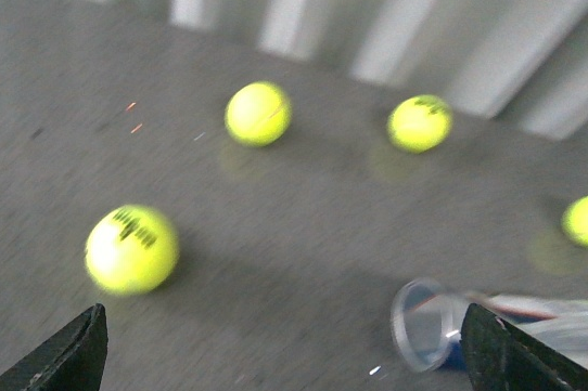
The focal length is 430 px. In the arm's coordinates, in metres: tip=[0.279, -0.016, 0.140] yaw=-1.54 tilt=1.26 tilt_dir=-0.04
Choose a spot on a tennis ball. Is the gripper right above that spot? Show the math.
Tennis ball: pixel (130, 255)
Going straight down, the gripper lands: below the image
Gap right in the image ~ -0.053 m
Gap up in the image ~ 0.148 m
Image right, in the arm's axes = (cos(yaw), sin(yaw)) = (cos(-1.54), sin(-1.54)) = (0.031, -1.000)
Image up, in the arm's axes = (-sin(yaw), cos(yaw)) = (1.000, 0.031)
Move = gap right * image right + gap up * image up = -0.053 * (0.031, -1.000) + 0.148 * (1.000, 0.031) = (0.146, 0.058) m
Target = tip + move = (0.279, -0.016) + (0.146, 0.058) = (0.425, 0.042) m
Distance to move = sqrt(0.146**2 + 0.058**2) = 0.157 m
Lined up (within 0.02 m)? 0.157 >= 0.02, so no
